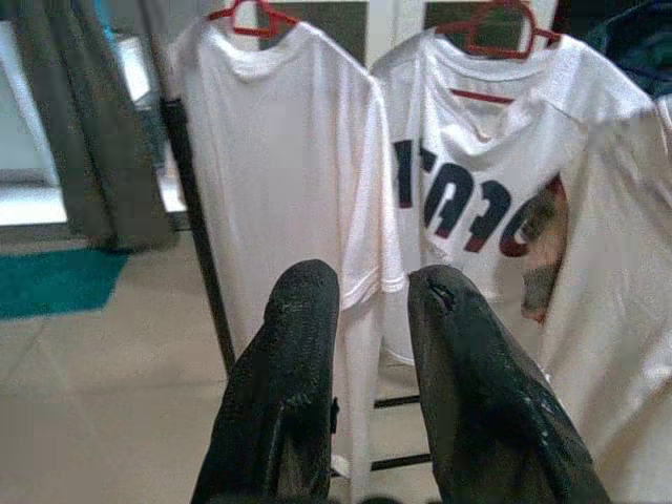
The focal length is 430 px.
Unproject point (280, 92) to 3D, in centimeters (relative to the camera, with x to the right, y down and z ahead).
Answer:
(-6.5, -17.9, 47.9)

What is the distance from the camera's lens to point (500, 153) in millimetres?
553

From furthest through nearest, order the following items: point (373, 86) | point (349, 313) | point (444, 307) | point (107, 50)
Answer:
point (107, 50), point (349, 313), point (373, 86), point (444, 307)

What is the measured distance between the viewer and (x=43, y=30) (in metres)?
1.10

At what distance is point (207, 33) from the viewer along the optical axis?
51.0cm

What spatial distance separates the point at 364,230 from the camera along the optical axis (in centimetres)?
46.0

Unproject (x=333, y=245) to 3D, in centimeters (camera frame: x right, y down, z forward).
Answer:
(-0.7, -0.9, 53.8)

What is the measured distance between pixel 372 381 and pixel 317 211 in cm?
27.1

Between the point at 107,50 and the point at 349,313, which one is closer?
the point at 349,313

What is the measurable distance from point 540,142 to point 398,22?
1.876 ft

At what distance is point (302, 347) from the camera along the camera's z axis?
68mm

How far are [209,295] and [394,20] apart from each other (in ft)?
2.35

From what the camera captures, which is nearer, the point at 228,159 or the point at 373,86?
the point at 373,86

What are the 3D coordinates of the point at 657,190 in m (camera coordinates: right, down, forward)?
(0.336, -0.065, 0.450)

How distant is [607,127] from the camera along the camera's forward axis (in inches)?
18.63

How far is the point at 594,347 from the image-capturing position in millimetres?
547

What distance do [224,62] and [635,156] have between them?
0.47 meters

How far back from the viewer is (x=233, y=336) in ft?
2.46

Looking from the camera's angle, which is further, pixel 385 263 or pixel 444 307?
pixel 385 263

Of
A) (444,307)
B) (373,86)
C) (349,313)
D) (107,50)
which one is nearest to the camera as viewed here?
(444,307)

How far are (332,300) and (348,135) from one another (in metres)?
0.38

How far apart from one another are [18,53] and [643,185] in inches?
56.10

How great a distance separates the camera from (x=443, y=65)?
56.0cm
